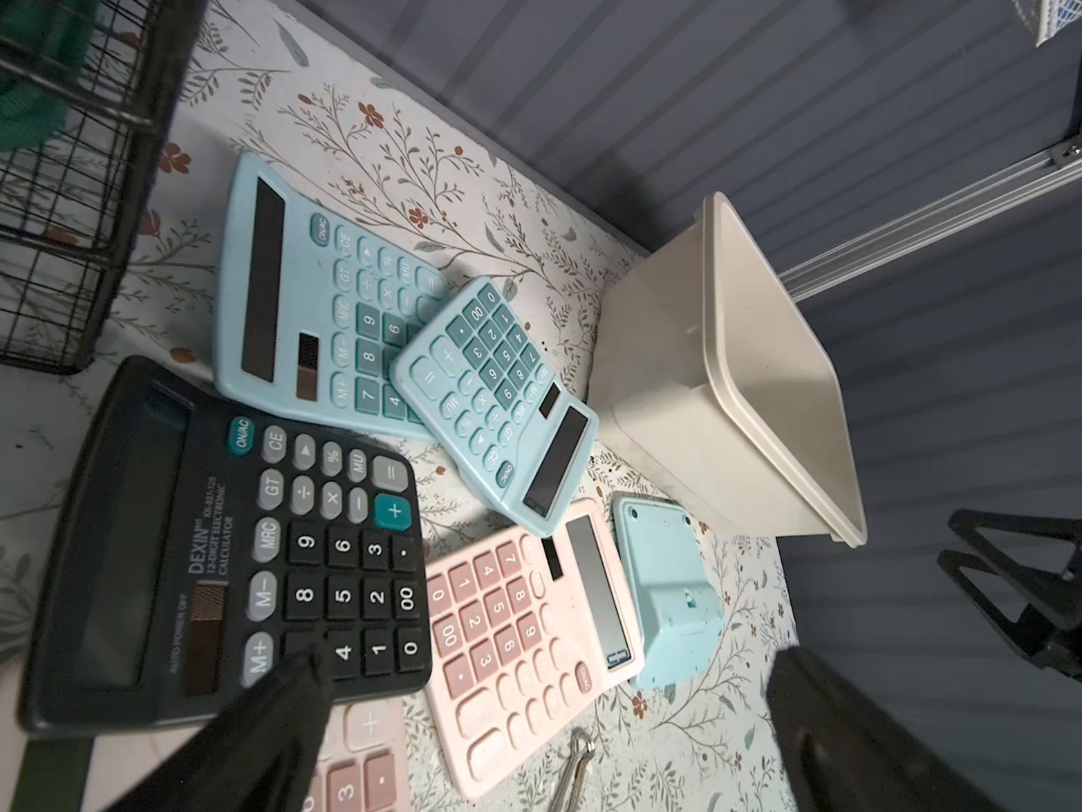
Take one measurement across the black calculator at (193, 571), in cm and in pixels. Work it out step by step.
Real span ≈ 14.8 cm
Edge pixels: (53, 539), (428, 625)
Span in pixels = √((428 - 53)² + (625 - 539)²) = 385 px
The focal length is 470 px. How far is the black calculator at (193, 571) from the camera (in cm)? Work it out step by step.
Distance from the camera = focal length × real span / span in pixels = 470 × 14.8 / 385 = 18.1 cm
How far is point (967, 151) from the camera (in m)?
0.539
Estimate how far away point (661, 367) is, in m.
0.348
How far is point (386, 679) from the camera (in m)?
0.213
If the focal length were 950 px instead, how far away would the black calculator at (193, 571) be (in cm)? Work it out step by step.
Distance from the camera = focal length × real span / span in pixels = 950 × 14.8 / 385 = 36.5 cm
